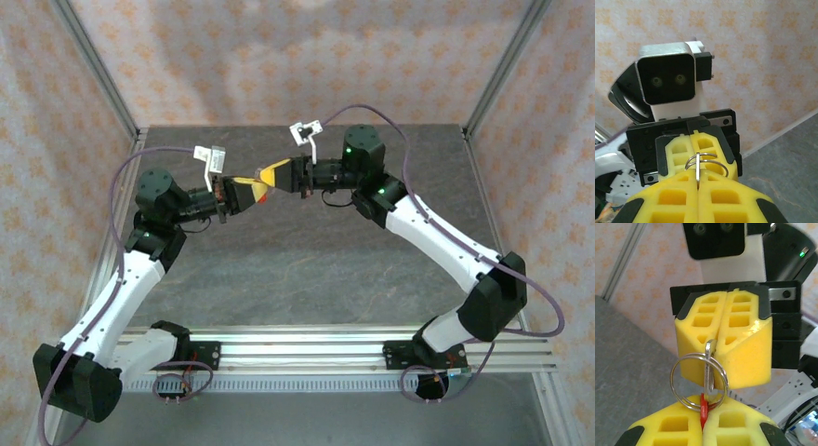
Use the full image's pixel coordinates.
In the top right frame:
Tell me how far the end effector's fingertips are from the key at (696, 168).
Around 10 millimetres, I'd say.
